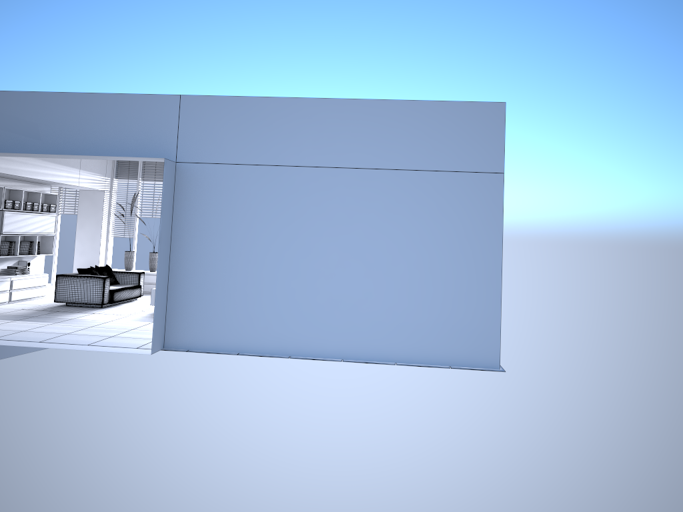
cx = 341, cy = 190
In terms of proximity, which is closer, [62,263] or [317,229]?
[317,229]

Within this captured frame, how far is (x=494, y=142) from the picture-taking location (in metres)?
6.82

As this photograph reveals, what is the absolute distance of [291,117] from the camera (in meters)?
7.05

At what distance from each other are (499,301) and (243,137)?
355 cm

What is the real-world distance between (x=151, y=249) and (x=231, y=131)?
19661 millimetres

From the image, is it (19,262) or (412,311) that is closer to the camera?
(412,311)

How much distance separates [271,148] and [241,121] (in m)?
0.50

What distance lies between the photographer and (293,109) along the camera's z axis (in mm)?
7055

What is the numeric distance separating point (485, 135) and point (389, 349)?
2.72m

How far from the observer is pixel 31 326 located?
807 cm

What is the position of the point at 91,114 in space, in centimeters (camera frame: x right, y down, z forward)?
(-310, -94, 727)

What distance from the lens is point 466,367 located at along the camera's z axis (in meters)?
6.64

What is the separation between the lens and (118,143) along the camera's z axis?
7.21 metres

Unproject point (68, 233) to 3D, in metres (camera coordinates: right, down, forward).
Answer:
(-9.45, 1.47, 20.35)

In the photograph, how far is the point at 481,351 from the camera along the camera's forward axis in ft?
21.8

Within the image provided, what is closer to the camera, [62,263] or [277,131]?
[277,131]

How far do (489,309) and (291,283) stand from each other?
2.29 m

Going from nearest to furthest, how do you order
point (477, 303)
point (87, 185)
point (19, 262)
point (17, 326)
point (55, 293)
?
point (477, 303) → point (17, 326) → point (55, 293) → point (19, 262) → point (87, 185)

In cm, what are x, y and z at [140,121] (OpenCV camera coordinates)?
(-247, -85, 721)

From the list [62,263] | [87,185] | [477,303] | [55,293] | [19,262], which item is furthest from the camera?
[62,263]

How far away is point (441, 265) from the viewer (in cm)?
675

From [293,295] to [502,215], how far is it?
2.59 meters

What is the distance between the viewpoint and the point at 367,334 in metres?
6.76
